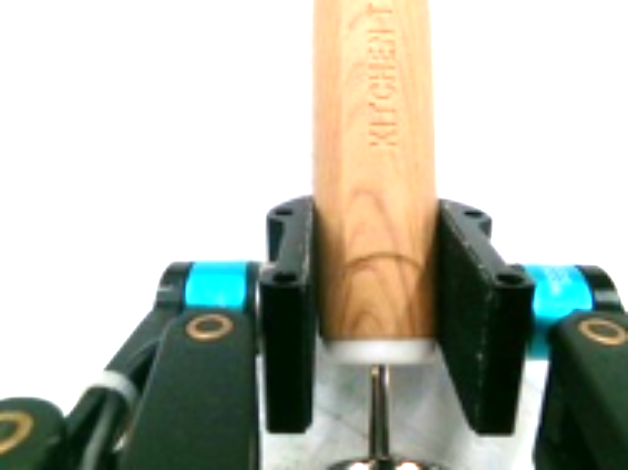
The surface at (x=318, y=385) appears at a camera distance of 4.2 in.
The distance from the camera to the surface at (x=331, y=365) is 4.3 in.
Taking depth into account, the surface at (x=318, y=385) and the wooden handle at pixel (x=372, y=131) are 2.0 in apart.
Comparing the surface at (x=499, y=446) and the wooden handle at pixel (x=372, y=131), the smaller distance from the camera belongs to the wooden handle at pixel (x=372, y=131).
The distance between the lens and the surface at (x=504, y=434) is 3.1 in.
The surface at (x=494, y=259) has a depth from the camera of 2.9 in.
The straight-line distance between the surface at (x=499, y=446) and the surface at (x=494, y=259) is 2.0 in.
